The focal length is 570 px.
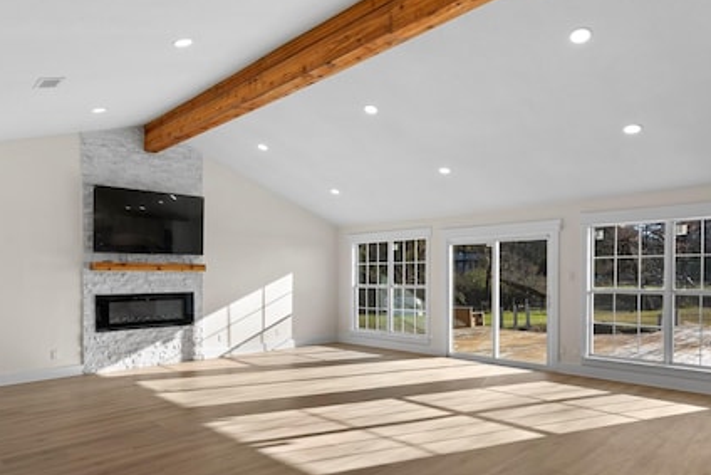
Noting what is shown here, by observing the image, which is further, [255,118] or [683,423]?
[255,118]

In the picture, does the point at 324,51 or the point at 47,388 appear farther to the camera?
the point at 47,388

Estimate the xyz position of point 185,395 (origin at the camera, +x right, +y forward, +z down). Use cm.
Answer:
(-186, 612, 173)

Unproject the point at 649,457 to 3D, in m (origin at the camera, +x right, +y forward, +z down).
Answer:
(2.14, 4.17, 1.61)

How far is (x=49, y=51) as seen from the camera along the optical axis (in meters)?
3.91

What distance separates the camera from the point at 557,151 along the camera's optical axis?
20.7ft

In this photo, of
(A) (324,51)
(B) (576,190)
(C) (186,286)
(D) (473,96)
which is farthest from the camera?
(C) (186,286)

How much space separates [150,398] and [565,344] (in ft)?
17.2

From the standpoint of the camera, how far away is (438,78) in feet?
17.5

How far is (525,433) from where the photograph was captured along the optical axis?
473 centimetres

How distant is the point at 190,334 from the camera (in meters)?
8.54

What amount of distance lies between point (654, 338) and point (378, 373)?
11.1 feet

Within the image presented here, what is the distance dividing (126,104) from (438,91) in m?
3.51

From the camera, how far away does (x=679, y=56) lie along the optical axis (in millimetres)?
4407

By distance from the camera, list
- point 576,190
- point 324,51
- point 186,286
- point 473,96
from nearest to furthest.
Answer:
1. point 324,51
2. point 473,96
3. point 576,190
4. point 186,286

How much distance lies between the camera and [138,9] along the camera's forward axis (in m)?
3.52

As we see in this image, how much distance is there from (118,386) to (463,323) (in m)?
5.29

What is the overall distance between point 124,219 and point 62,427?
11.4 ft

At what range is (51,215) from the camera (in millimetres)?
7163

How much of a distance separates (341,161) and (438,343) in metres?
3.38

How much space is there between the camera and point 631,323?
710cm

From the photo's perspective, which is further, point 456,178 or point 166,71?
point 456,178

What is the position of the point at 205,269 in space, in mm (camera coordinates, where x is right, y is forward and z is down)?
(-2306, 8650, 492)
